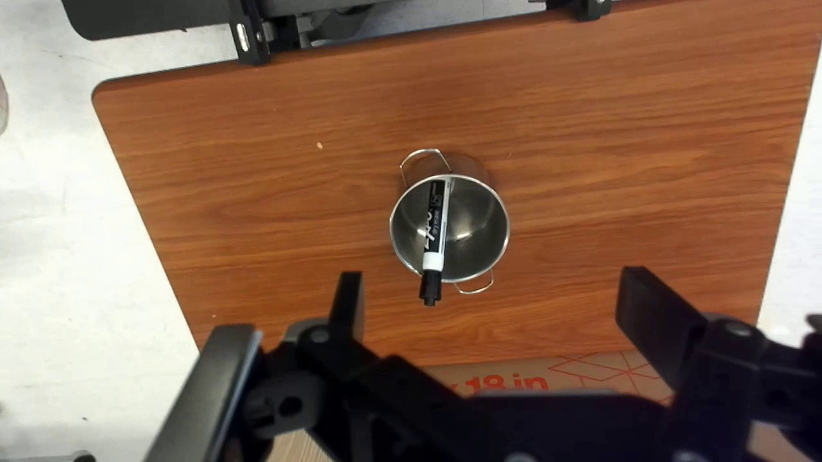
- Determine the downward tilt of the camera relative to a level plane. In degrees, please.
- 62 degrees
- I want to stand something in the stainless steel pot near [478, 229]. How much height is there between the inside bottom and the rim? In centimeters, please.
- 7 cm
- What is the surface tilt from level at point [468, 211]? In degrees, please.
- 7 degrees
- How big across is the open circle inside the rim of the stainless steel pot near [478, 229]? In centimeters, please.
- 9 cm
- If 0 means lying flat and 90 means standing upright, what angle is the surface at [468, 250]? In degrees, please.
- 88 degrees
